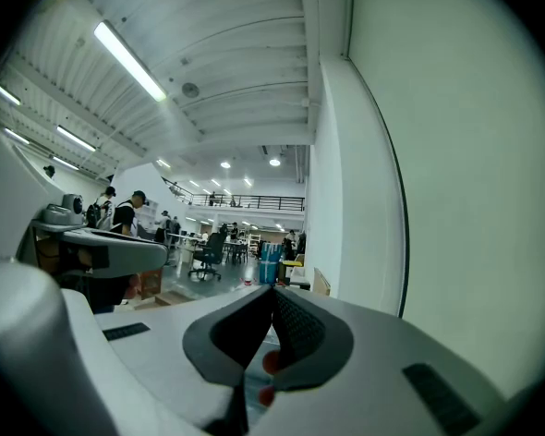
1. I'd like the distance from the camera to the spot at pixel (360, 198). (Unit: metres) Round it. Leave out the unit.
0.4
2. does the spot at pixel (229, 108) sit closer to the lens than the spot at pixel (232, 126) does
True or false?
True
3. Which one is more distant from the lens: the spot at pixel (372, 250) or the spot at pixel (280, 102)?
spot at pixel (280, 102)
4. What is the distance between the camera and the spot at pixel (262, 130)? (Unit: metres) Round it. Leave out the unit.
2.0
5. Along the viewing direction, how far away is the spot at pixel (316, 92)? (Unit: metres) Round it. Leave out the unit.
1.2
6. Report the point-to-point distance between the spot at pixel (280, 102) and the spot at pixel (372, 250). (Unit: metres) Round it. Leave out the unit.
2.0
